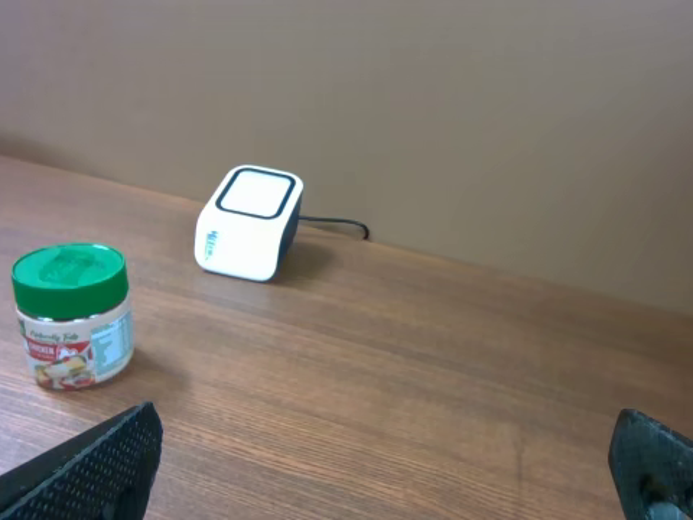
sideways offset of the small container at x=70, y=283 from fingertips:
20.1 centimeters left
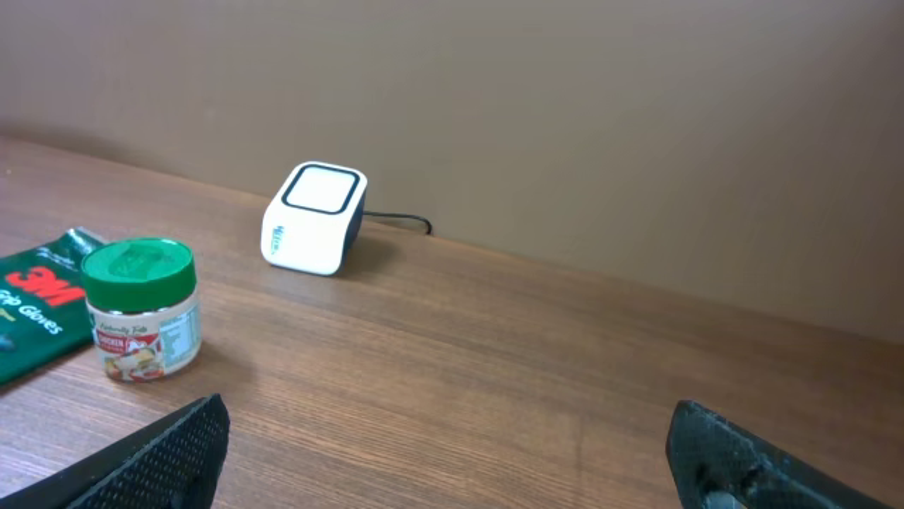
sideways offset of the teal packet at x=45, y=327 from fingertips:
29.6 centimeters left
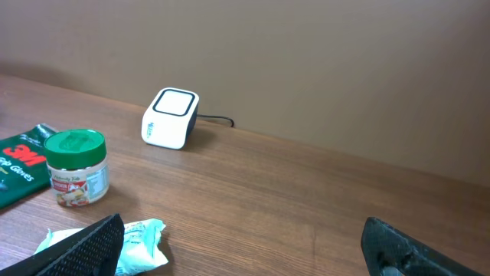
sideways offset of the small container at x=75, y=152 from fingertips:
19.9 centimeters left
